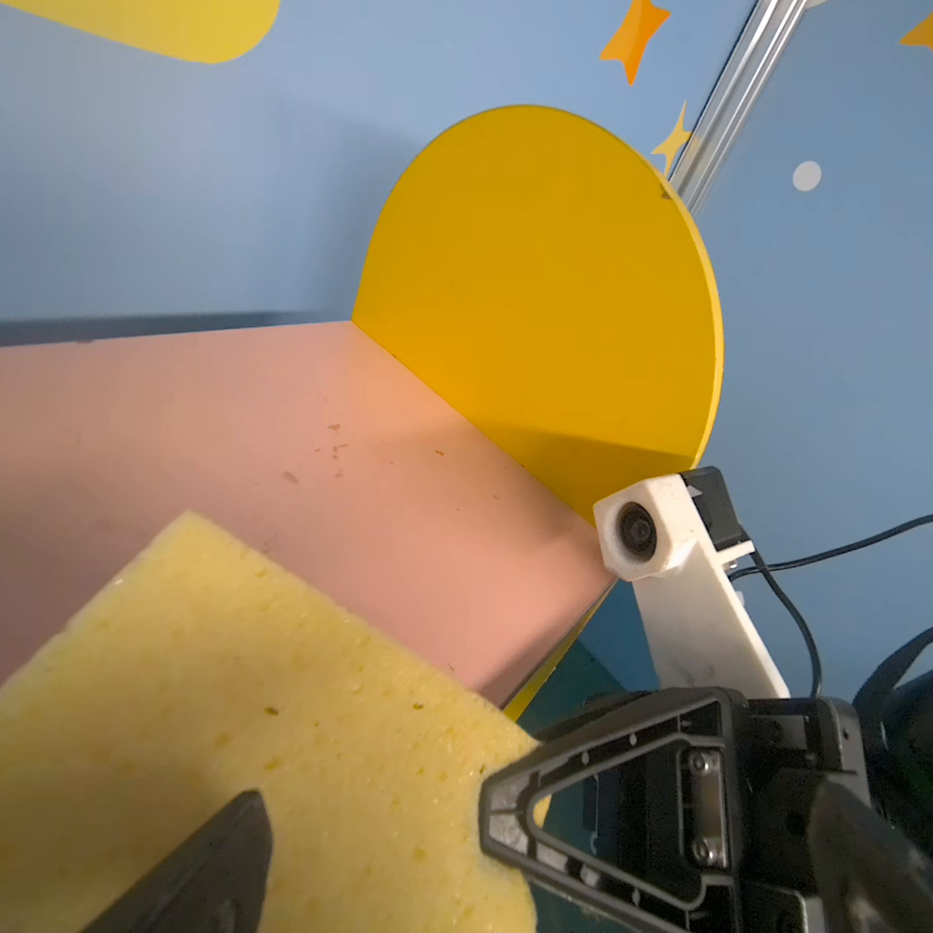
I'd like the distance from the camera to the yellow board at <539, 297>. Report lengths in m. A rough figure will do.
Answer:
About 0.25 meters
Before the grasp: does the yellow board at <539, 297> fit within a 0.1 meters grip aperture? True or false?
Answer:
False
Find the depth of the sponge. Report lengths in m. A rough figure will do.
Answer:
About 0.12 meters
